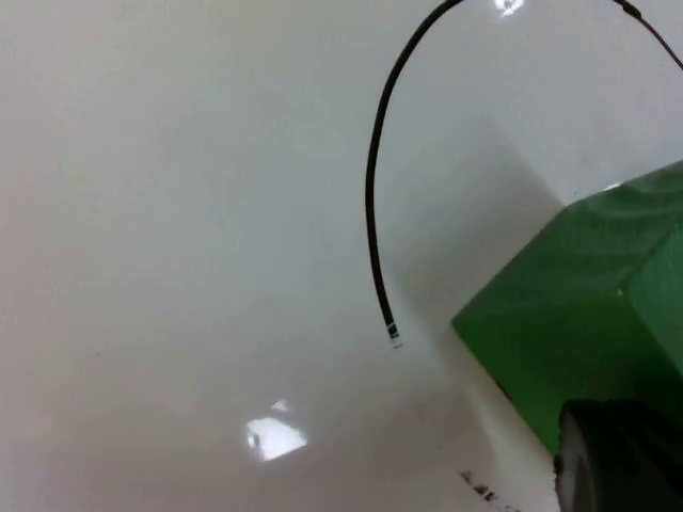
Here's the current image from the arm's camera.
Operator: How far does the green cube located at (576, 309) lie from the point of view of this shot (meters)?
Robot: Somewhere near 0.113 meters.
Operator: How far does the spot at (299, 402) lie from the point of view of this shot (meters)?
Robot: Somewhere near 0.137 meters.
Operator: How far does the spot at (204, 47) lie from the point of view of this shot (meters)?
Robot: Somewhere near 0.145 meters.
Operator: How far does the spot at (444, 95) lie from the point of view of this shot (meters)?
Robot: Somewhere near 0.166 meters.
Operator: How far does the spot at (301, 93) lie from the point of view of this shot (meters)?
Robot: Somewhere near 0.151 meters.
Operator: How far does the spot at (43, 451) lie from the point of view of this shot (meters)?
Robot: Somewhere near 0.118 meters.
